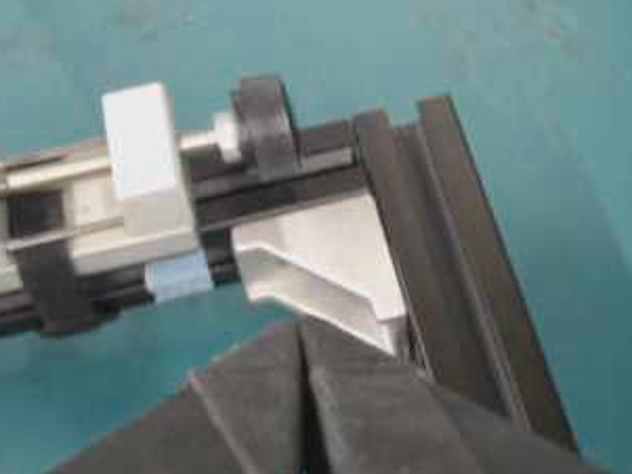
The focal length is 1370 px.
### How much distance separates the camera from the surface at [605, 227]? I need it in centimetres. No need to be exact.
29

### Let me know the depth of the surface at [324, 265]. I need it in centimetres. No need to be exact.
26

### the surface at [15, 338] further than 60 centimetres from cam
no

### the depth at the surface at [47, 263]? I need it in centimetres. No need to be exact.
25

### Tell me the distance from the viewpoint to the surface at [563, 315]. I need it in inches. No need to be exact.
11

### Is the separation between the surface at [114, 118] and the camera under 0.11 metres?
no

